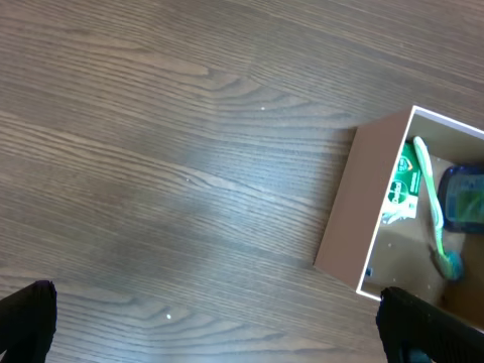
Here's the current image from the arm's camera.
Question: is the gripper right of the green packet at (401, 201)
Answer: no

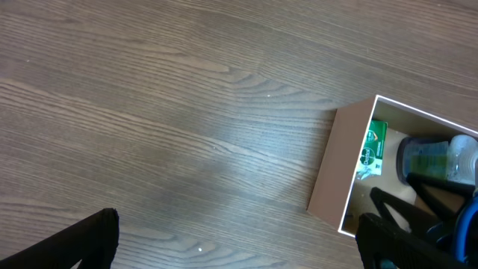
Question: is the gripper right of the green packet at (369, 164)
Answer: no

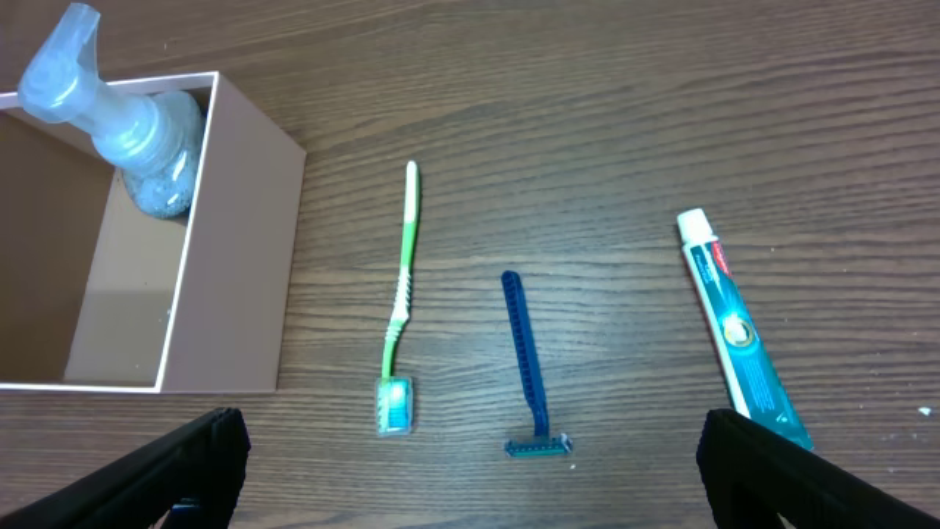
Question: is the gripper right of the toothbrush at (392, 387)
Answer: yes

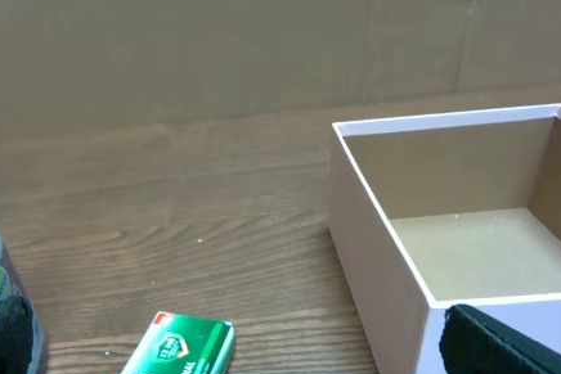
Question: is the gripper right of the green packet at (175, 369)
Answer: yes

